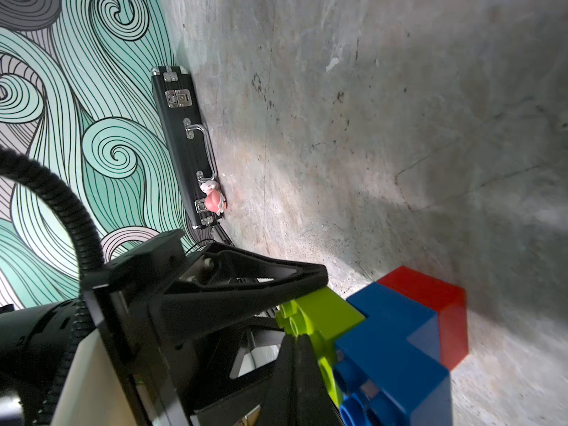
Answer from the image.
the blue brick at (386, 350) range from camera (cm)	8.3
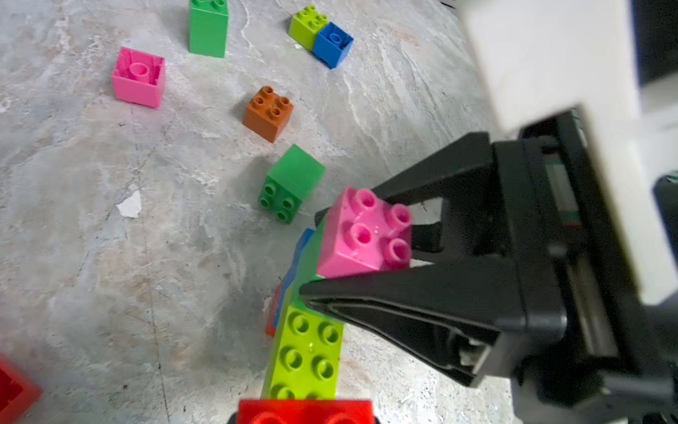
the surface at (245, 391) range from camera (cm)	17.9
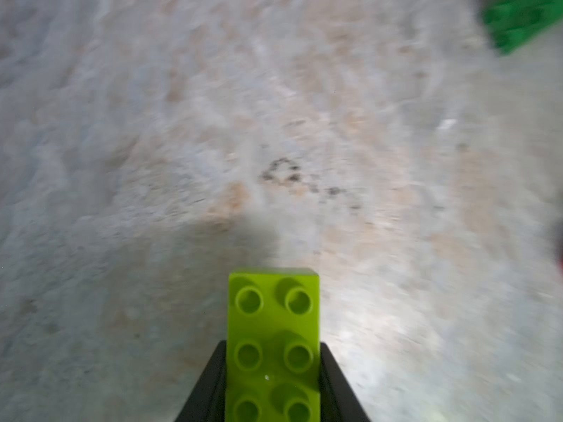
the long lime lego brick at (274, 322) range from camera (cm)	7.8
